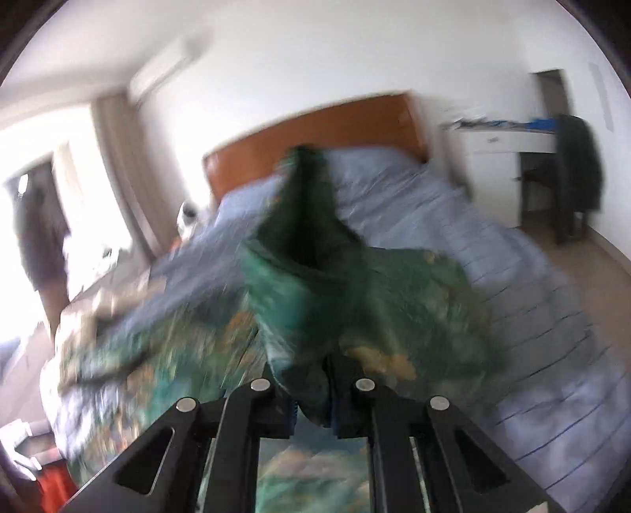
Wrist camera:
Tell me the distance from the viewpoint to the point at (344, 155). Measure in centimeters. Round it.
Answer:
137
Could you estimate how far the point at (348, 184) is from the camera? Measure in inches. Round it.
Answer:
49
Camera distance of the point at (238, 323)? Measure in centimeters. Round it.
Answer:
41
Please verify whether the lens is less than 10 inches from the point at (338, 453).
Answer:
Yep.
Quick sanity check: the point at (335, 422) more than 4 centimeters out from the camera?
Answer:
Yep.
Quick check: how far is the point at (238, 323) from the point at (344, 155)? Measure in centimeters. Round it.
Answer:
130
